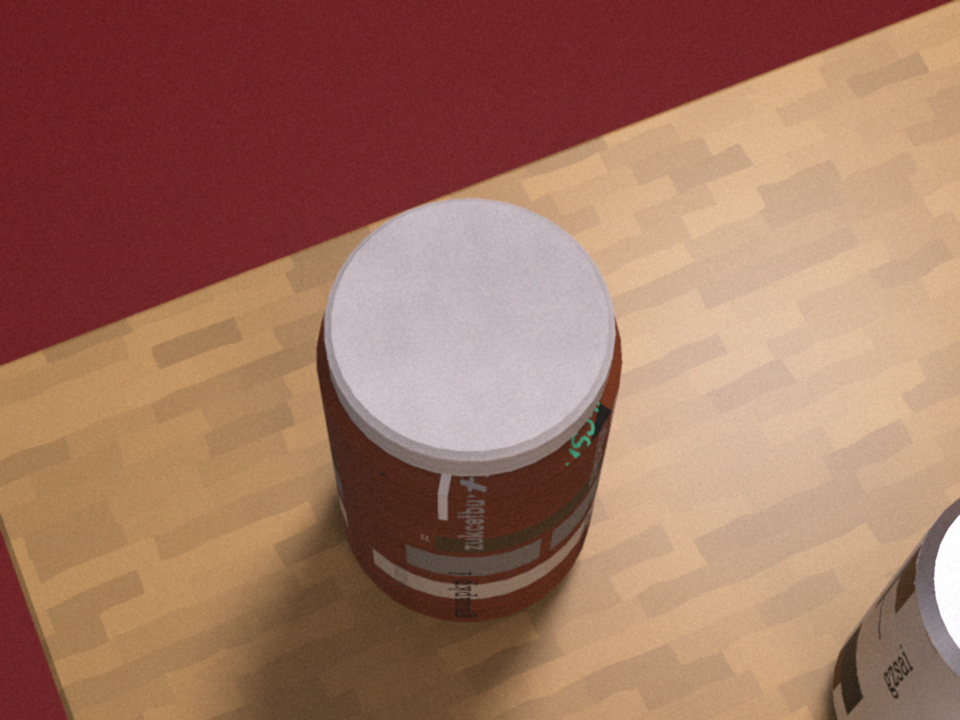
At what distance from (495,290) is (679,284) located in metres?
0.179

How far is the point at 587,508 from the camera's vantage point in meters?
0.544

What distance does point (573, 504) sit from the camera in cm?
51.5

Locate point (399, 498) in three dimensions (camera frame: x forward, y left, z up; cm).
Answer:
(48.5, 2.2, -3.8)

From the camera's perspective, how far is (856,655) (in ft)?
1.771

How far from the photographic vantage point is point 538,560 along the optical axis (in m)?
0.540

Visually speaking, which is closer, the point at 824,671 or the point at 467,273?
the point at 467,273

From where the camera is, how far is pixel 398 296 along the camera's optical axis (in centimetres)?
47.3

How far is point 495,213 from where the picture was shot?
0.484m

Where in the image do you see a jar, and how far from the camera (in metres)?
(468,404), 0.460 metres

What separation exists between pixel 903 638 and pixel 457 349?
0.484ft

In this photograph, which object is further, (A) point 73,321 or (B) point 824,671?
(A) point 73,321

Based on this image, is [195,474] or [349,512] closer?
[349,512]

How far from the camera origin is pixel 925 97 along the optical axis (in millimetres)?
674

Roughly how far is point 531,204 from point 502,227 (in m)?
0.172

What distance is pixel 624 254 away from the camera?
644 millimetres

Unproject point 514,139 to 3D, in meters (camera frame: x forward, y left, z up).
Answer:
(1.633, -0.032, 0.205)

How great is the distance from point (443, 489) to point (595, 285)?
6.8 centimetres
